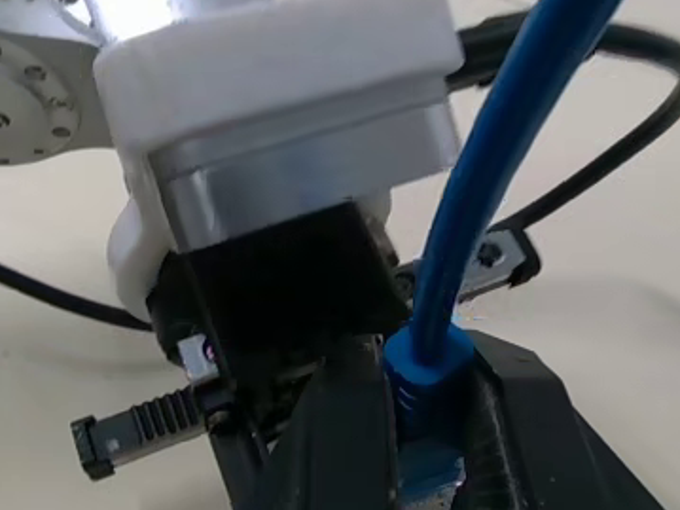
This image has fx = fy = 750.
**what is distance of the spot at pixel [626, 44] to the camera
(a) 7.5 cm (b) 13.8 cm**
b

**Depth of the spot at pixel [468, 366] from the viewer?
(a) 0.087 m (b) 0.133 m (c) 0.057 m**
a

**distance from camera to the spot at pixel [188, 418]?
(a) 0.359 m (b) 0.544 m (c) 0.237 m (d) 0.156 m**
d

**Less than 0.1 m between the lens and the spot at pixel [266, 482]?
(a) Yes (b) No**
a

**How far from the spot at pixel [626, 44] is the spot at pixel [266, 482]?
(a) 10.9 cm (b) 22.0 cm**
a

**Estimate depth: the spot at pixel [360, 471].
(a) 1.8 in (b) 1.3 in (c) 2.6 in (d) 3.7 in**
c

